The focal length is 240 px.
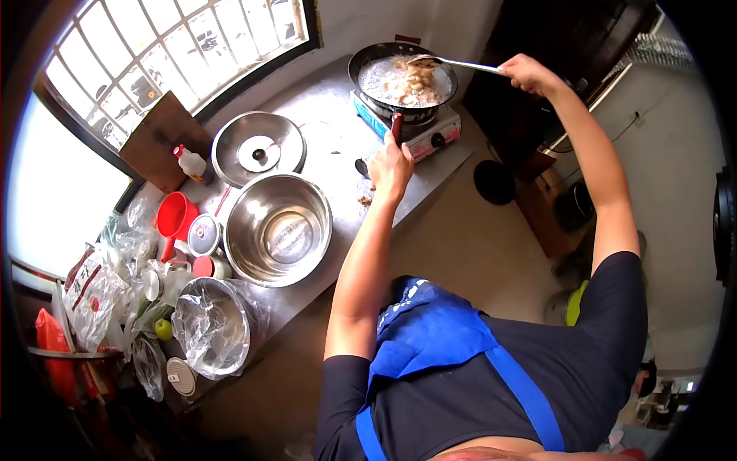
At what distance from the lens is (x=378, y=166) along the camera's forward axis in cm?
47.5

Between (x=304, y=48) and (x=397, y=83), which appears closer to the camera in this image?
(x=397, y=83)

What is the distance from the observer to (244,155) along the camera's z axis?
0.766m

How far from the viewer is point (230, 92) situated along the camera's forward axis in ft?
2.415

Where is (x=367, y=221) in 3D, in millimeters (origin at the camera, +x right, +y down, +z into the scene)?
(-6, -9, 444)

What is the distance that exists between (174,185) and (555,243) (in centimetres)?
252.6

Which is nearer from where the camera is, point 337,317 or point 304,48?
point 337,317

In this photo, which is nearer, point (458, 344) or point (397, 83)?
point (458, 344)

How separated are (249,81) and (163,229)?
2.259ft

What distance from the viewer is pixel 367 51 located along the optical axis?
0.676 m

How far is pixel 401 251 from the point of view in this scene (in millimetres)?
1666

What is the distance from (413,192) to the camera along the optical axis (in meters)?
0.800

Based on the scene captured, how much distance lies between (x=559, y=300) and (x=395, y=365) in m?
1.683

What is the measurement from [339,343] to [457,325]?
18.9 cm

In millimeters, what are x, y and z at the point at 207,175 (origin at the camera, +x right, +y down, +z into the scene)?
(-667, -207, 782)

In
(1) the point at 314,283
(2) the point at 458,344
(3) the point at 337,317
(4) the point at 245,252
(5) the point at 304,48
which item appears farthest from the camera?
(5) the point at 304,48

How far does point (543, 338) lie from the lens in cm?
19.9

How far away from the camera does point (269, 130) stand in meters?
0.779

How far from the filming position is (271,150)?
2.730ft

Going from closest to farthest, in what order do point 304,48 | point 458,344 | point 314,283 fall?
point 458,344, point 314,283, point 304,48

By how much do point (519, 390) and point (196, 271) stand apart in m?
0.798

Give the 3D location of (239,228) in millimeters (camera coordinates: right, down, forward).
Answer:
(-394, 8, 636)

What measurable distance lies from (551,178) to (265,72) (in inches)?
75.64
